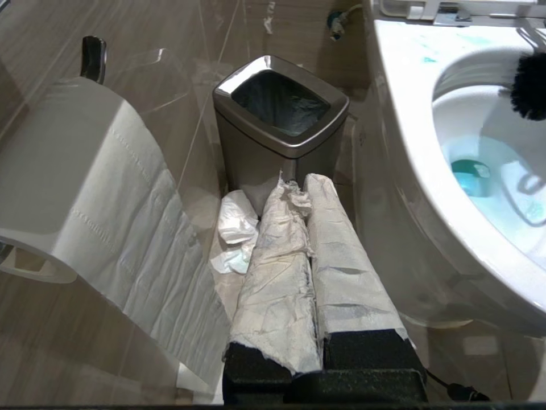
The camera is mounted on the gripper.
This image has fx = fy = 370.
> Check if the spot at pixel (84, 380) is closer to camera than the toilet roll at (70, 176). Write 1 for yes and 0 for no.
0
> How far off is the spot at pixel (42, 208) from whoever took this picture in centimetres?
18.1
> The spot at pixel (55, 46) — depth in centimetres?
29.7
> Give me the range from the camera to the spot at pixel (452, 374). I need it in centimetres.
75.7
